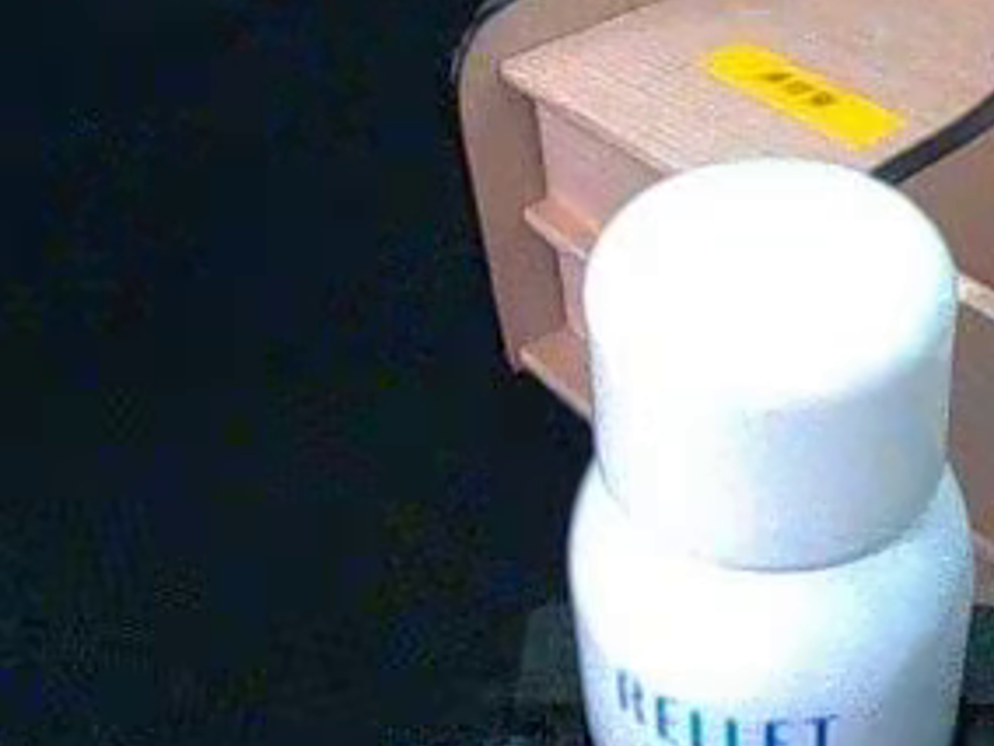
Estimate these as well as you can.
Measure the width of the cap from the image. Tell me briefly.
Close to 3.0 centimetres.
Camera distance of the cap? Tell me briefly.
It's about 11.2 centimetres away.
